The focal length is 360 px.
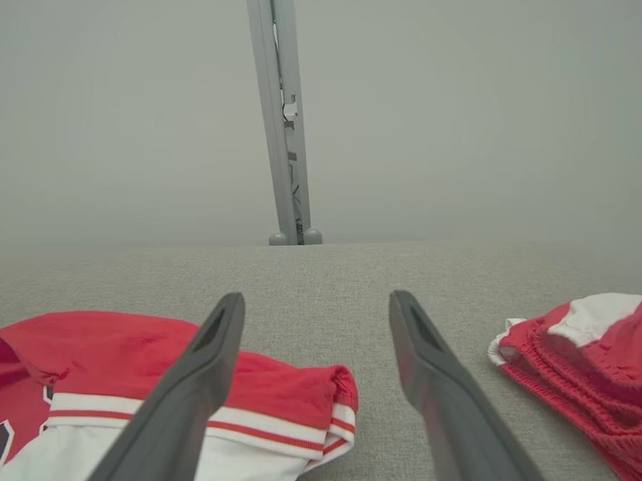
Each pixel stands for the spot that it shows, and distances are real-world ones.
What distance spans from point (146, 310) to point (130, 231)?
512mm

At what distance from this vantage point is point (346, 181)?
0.72 meters

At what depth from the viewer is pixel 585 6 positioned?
569mm

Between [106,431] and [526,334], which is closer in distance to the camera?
[106,431]

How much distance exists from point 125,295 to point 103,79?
468 millimetres

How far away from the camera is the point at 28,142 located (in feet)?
2.26

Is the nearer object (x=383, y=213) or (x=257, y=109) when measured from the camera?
(x=257, y=109)

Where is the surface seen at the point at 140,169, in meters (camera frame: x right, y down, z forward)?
(-0.357, -0.138, 0.710)

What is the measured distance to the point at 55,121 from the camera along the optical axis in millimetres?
668

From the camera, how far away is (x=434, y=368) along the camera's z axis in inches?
3.02

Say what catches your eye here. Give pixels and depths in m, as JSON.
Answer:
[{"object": "grey post", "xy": [284, 111], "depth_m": 0.665}]

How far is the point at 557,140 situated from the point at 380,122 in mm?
319

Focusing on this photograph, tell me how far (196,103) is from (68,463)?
23.99 inches

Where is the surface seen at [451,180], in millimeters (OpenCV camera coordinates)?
(247, -115, 708)

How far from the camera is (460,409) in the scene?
0.07m

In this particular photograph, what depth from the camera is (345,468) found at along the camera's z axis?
0.20m

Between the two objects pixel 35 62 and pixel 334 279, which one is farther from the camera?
pixel 35 62

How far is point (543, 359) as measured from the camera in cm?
23.1
